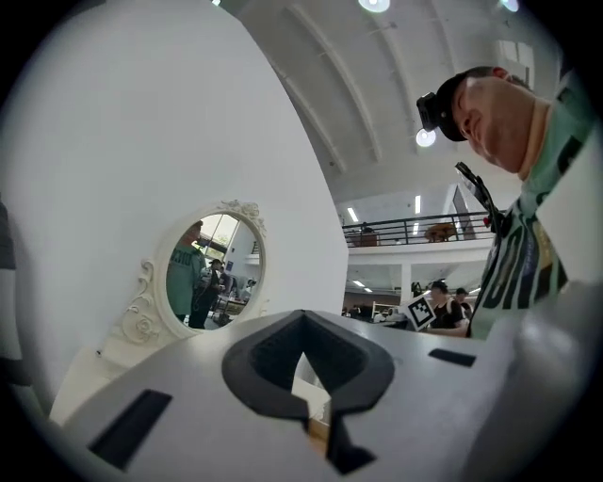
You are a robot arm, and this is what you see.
The camera is separated from the spot at pixel column 211, row 149 by 54 cm.
By my estimate, the spot at pixel column 186, row 267 is 49 cm from the camera.
Of the spot at pixel column 347, row 232 and the spot at pixel column 408, row 237, the camera is closer to the spot at pixel column 408, row 237.
The distance between the lens and the spot at pixel column 295, row 173 is 110 cm.
The 3D distance between the spot at pixel column 295, row 173 and the spot at pixel column 296, row 272 comes to 79 cm.
Of the spot at pixel column 296, row 272 and the spot at pixel column 273, row 233, the one with the larger depth is the spot at pixel column 296, row 272.
A straight line from the spot at pixel column 347, row 232 to the spot at pixel column 186, row 267 would be 451 cm long.
The Euclidean distance from the spot at pixel column 273, row 233 to the spot at pixel column 408, row 237 measures 396 cm.
